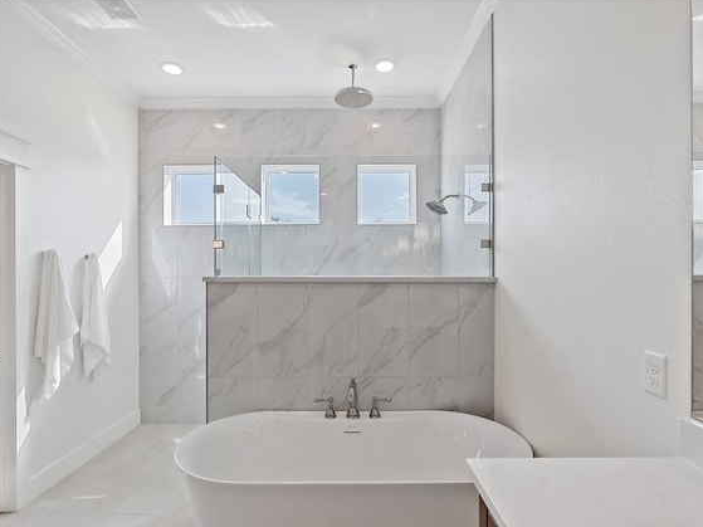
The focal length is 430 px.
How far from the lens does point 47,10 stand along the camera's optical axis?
257cm

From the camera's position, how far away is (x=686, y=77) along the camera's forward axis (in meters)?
1.06

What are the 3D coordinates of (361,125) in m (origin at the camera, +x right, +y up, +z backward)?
(0.09, 1.24, -3.89)

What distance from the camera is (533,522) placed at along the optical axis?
0.80 metres

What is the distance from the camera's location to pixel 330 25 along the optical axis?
2.72 m

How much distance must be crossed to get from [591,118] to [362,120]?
2.63m

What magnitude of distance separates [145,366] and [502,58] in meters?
3.68

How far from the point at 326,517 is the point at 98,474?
2.01 m

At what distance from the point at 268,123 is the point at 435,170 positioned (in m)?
1.76

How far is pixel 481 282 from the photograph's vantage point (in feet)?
8.42

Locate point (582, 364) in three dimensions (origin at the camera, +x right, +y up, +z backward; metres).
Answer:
(0.82, -0.35, -1.53)

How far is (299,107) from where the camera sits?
153 inches

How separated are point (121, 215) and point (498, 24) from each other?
315cm

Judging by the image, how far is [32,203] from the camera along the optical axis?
2632 millimetres

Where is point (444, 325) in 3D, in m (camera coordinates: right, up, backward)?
(0.55, -0.37, -2.58)

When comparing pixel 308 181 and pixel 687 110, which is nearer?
pixel 687 110

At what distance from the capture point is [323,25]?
272 cm

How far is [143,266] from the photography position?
154 inches

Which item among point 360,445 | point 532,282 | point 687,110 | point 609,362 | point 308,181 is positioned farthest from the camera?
point 308,181

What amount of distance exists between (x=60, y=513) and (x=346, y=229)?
233cm

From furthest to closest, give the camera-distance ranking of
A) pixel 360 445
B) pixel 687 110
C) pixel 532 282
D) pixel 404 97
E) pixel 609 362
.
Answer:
pixel 404 97 > pixel 360 445 > pixel 532 282 > pixel 609 362 > pixel 687 110

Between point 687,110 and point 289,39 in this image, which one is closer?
point 687,110

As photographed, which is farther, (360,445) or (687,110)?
(360,445)
